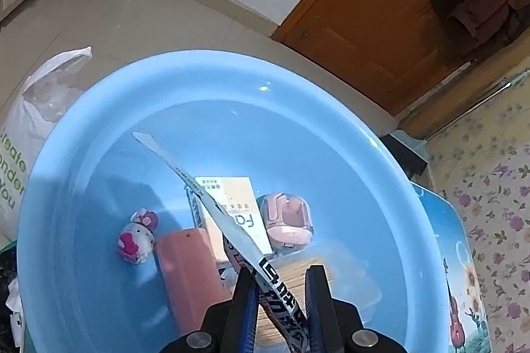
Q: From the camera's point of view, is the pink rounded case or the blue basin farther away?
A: the pink rounded case
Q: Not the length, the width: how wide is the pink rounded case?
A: 31 millimeters
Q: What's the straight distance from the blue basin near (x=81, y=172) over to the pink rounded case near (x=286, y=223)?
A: 120 millimeters
